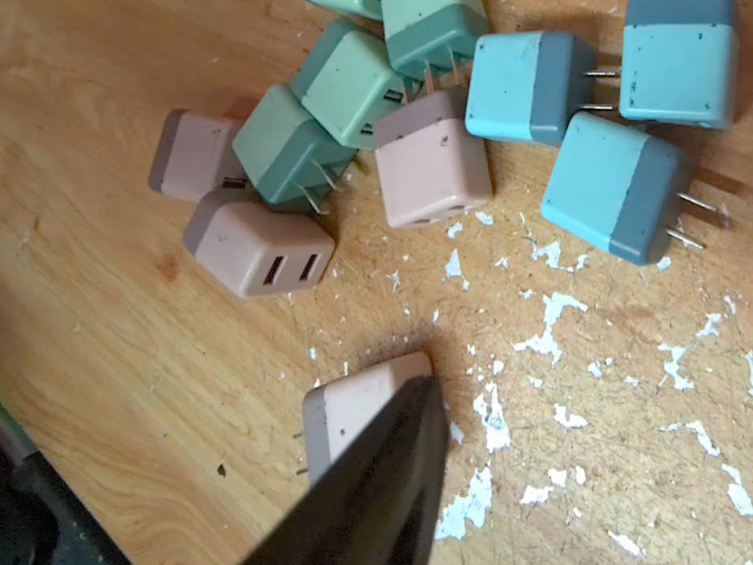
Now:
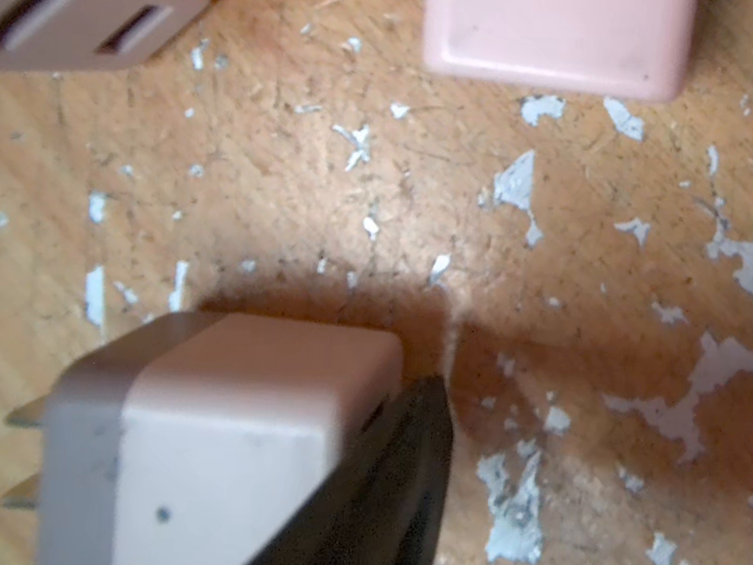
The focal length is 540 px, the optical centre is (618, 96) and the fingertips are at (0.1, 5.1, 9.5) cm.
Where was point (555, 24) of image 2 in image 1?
[420, 191]
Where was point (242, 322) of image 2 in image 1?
[365, 368]
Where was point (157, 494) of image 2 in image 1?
[339, 424]
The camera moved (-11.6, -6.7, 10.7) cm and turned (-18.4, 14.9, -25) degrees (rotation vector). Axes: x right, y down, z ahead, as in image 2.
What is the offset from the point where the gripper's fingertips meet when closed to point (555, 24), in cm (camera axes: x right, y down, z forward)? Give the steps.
In image 1: (420, 191)
Lens distortion: small
Corrected for the turn = (420, 191) rotated by (18.4, -14.9, 25) degrees = (250, -122)
Disparity in x = 250 − 555 = -305 px
Pixels from centre = 250 − 618 = -368 px
Depth = (focal length × move right − pixels from centre × move ahead) / disparity = (540 × (-11.6) − (-368) × 10.7) / (-305) = (-6264 − (-3937.6)) / (-305) = -2326.4 / (-305) = 7.6 cm
Right of the camera = (x − centre x) × depth / focal length = (555 − 618) × 7.6 / 540 = -0.9 cm
Down from the camera = (y − centre y) × depth / focal length = (24 − 96) × 7.6 / 540 = -1.0 cm
From the fingertips = (right, down, depth) − fingertips = (-0.9, -1.0, 7.6) − (0.1, 5.1, 9.5) = (-1.0, -6.1, -1.9) cm
Between the fingers? no
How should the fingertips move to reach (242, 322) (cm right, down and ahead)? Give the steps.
In image 1: (365, 368)
Lens distortion: small, but non-square pixels can throw off triangulation
Estimated depth ≈ 9.8 cm
Right of the camera ≈ -6.8 cm
Down from the camera ≈ 3.8 cm
From the fingertips = (right, down, depth) − fingertips = (-6.8, 3.8, 9.8) − (0.1, 5.1, 9.5) = (-6.9, -1.3, 0.3) cm
Between the fingers? no
